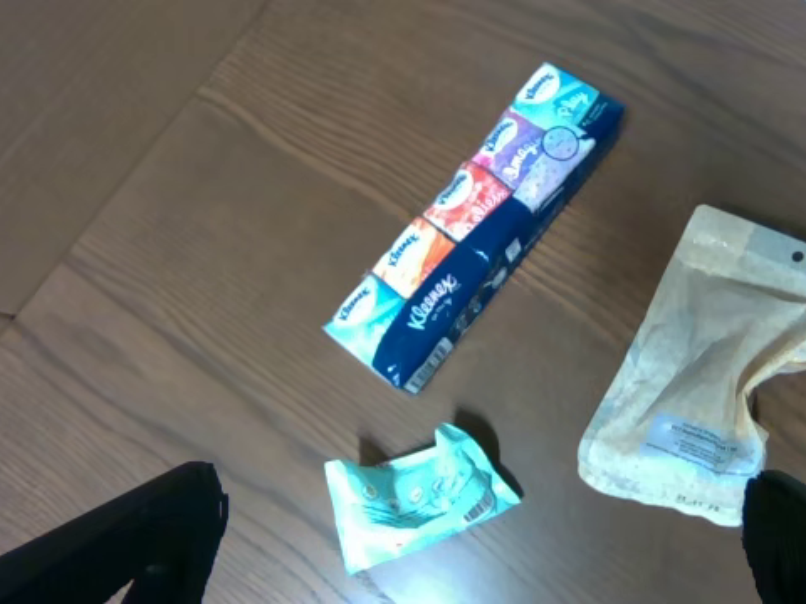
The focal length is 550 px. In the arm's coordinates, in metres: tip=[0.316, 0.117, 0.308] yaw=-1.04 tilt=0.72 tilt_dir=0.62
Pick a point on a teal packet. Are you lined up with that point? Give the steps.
Teal packet: at (408, 500)
Spot straight below the gripper: (514, 461)
Offset right in the image ≈ -0.073 m
Offset up in the image ≈ -0.027 m
Image right, in the arm's axes = (cos(yaw), sin(yaw)) = (cos(-1.04), sin(-1.04)) = (0.506, -0.862)
Image up, in the arm's axes = (-sin(yaw), cos(yaw)) = (0.862, 0.506)
Move = offset right * image right + offset up * image up = -0.073 * (0.506, -0.862) + (-0.027) * (0.862, 0.506) = (-0.060, 0.049) m
New position = tip + move = (0.316, 0.117) + (-0.060, 0.049) = (0.256, 0.166) m
Length of the move = sqrt((-0.060)^2 + 0.049^2) = 0.077 m
Lined up (within 0.02 m)? 0.077 >= 0.02, so no
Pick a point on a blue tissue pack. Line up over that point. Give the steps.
Blue tissue pack: at (454, 257)
Spot straight below the gripper: (514, 461)
Offset right in the image ≈ -0.040 m
Offset up in the image ≈ 0.138 m
Image right, in the arm's axes = (cos(yaw), sin(yaw)) = (cos(-1.04), sin(-1.04)) = (0.506, -0.862)
Image up, in the arm's axes = (-sin(yaw), cos(yaw)) = (0.862, 0.506)
Move = offset right * image right + offset up * image up = -0.040 * (0.506, -0.862) + 0.138 * (0.862, 0.506) = (0.099, 0.104) m
New position = tip + move = (0.316, 0.117) + (0.099, 0.104) = (0.415, 0.221) m
Length of the move = sqrt(0.099^2 + 0.104^2) = 0.144 m
Lined up already (within 0.02 m)? 0.144 >= 0.02, so no
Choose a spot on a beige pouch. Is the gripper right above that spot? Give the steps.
Beige pouch: at (768, 309)
Spot straight below the gripper: (514, 461)
Offset right in the image ≈ 0.176 m
Offset up in the image ≈ 0.102 m
Image right, in the arm's axes = (cos(yaw), sin(yaw)) = (cos(-1.04), sin(-1.04)) = (0.506, -0.862)
Image up, in the arm's axes = (-sin(yaw), cos(yaw)) = (0.862, 0.506)
Move = offset right * image right + offset up * image up = 0.176 * (0.506, -0.862) + 0.102 * (0.862, 0.506) = (0.177, -0.100) m
New position = tip + move = (0.316, 0.117) + (0.177, -0.100) = (0.493, 0.017) m
Length of the move = sqrt(0.177^2 + (-0.100)^2) = 0.203 m
Lined up (within 0.02 m)? 0.203 >= 0.02, so no
